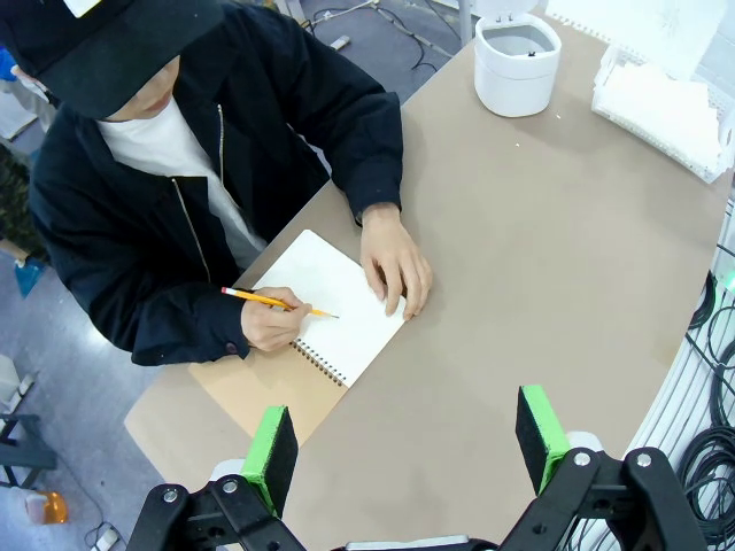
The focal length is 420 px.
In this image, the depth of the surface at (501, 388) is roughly 503 millimetres.
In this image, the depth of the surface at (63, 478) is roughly 1377 millimetres.
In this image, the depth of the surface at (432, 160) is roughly 641 millimetres.
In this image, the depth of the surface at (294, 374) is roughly 551 millimetres.
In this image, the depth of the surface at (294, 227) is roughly 636 millimetres.
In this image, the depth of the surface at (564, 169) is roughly 600 millimetres.
